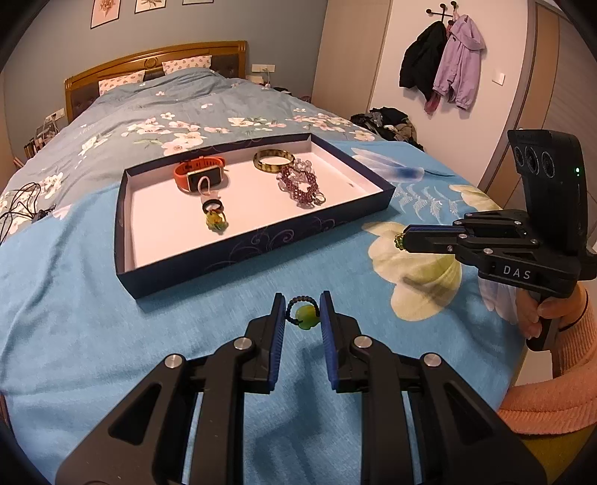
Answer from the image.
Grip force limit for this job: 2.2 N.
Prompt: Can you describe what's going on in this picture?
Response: In a bedroom, a gripper holds a small item with a green bead above a flower-patterned bed, where a shallow box holds a watch and some jewellery, while a person's hand holds another gripper at the right.

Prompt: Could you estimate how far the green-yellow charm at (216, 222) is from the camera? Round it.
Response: Approximately 21 centimeters

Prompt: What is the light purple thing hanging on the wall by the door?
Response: It looks like a jacket or coat hanging from a wall hook.

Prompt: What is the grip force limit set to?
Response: 2.2 N

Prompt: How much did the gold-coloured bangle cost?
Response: Can't tell from the photo.

